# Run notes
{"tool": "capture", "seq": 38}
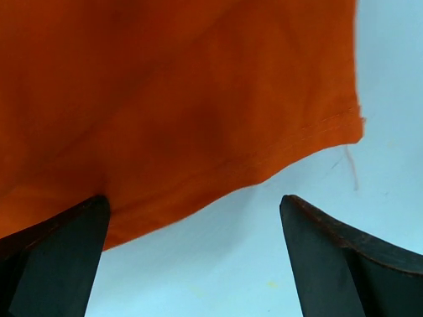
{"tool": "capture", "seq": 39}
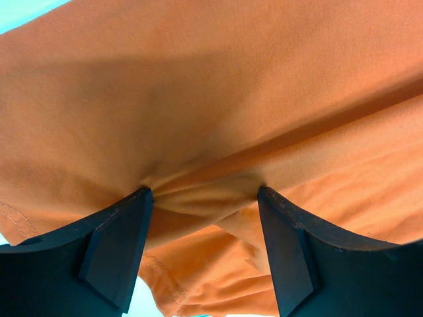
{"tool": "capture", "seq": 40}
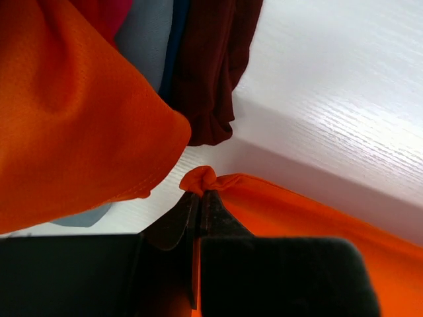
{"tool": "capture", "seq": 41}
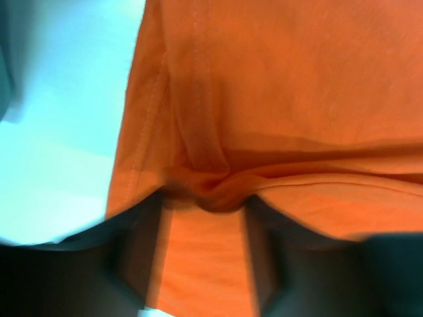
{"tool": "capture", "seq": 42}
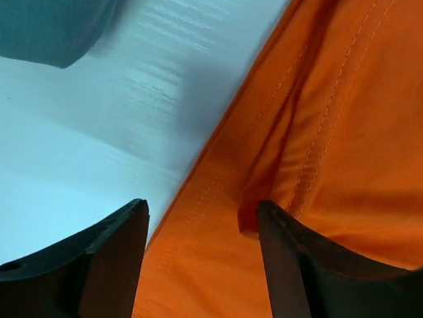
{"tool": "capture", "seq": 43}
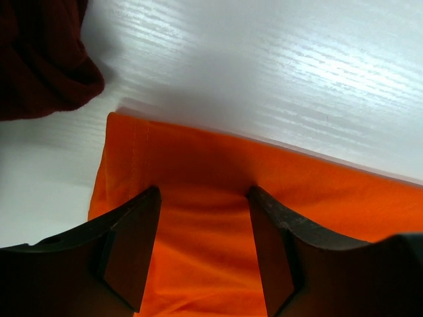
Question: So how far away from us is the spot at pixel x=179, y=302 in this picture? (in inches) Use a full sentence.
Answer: The camera is separated from the spot at pixel x=179, y=302 by 7.4 inches.

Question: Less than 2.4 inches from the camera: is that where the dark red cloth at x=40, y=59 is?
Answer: Nope

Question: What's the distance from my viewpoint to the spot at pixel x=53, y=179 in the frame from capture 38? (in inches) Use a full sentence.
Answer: The spot at pixel x=53, y=179 in the frame from capture 38 appears at a camera distance of 5.2 inches.

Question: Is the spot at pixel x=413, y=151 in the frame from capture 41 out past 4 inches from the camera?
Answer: Yep

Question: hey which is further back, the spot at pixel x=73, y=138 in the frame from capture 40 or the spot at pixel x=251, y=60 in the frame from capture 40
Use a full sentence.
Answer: Comparing the spot at pixel x=251, y=60 in the frame from capture 40 and the spot at pixel x=73, y=138 in the frame from capture 40, the more distant object is the spot at pixel x=251, y=60 in the frame from capture 40.

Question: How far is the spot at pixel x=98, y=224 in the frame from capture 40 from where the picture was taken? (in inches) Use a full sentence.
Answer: Looking through the camera, the spot at pixel x=98, y=224 in the frame from capture 40 is about 9.7 inches away.

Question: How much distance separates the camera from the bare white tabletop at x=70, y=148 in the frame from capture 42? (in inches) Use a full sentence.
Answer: From where the picture was taken, the bare white tabletop at x=70, y=148 in the frame from capture 42 is about 6.8 inches away.

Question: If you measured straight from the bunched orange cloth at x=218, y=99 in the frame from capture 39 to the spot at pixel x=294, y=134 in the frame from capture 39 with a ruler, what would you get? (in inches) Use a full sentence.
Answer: Taking depth into account, the bunched orange cloth at x=218, y=99 in the frame from capture 39 and the spot at pixel x=294, y=134 in the frame from capture 39 are 1.7 inches apart.

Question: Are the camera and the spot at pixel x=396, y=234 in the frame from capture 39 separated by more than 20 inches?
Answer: Nope

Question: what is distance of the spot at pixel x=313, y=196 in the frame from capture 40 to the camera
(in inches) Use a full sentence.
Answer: The depth of the spot at pixel x=313, y=196 in the frame from capture 40 is 8.2 inches.

